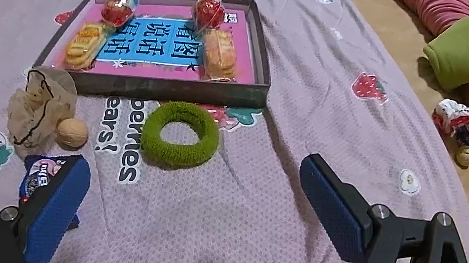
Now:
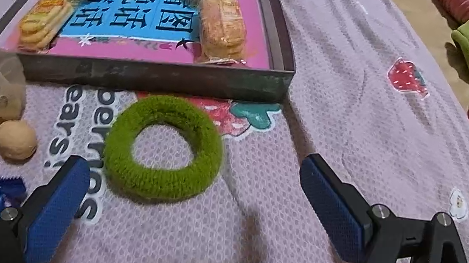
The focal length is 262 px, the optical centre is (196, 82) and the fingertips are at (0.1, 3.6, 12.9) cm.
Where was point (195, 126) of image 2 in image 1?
[201, 120]
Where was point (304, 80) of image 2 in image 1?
[280, 92]
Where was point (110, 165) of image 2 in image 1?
[146, 144]
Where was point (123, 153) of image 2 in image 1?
[156, 136]
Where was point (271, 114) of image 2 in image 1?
[254, 115]
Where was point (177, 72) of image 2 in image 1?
[188, 86]
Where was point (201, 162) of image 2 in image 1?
[205, 142]
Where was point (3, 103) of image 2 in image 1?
[66, 107]
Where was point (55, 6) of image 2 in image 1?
[93, 37]
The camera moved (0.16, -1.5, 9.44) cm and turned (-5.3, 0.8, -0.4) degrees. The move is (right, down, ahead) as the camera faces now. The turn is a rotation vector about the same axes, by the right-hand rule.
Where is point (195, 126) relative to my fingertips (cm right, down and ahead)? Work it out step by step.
Match in image 1: (201, 120)
Lens distortion: small
Corrected for the turn = (201, 120) rotated by (5.3, -0.8, 0.4) degrees = (197, 96)
Shift in y = 96 - 126 = -30 px
Pixels from centre = 96 - 82 = 14 px
Depth = (focal length · move down - pixels from centre · move ahead) / shift = (262 · (-1.5) - 14 · 9.44) / (-30) = (-393 - 132.16) / (-30) = -525.16 / (-30) = 17.5 cm
Right of the camera = (x - centre x) · depth / focal length = (195 - 196) · 17.5 / 262 = -0.1 cm
Down from the camera = (y - centre y) · depth / focal length = (126 - 82) · 17.5 / 262 = 2.9 cm
From the fingertips = (right, down, depth) - fingertips = (-0.1, 2.9, 17.5) - (0.1, 3.6, 12.9) = (-0.2, -0.7, 4.6) cm
Would closing now pinch that exact spot? no
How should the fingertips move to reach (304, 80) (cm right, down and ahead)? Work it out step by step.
Match in image 1: (280, 92)
Lens distortion: too large to triangulate
Estimated depth ≈ 22.4 cm
Right of the camera ≈ 9.9 cm
Down from the camera ≈ -0.2 cm
From the fingertips = (right, down, depth) - fingertips = (9.9, -0.2, 22.4) - (0.1, 3.6, 12.9) = (9.8, -3.8, 9.5) cm
Would closing now pinch that exact spot? no
